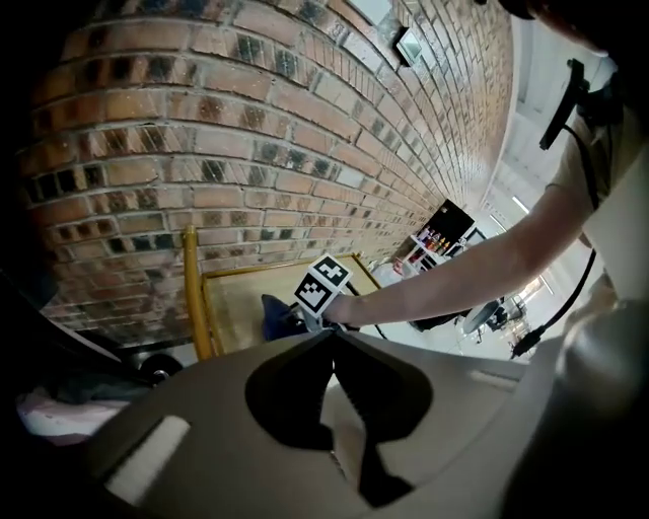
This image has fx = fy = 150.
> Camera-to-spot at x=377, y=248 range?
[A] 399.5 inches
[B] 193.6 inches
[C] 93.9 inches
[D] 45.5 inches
[D]
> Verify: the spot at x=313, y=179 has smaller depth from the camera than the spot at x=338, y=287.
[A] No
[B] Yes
[A]
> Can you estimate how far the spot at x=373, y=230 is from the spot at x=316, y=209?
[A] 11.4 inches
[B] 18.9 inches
[B]
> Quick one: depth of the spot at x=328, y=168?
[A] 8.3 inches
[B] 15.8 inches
[B]
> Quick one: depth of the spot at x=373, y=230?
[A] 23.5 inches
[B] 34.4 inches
[B]
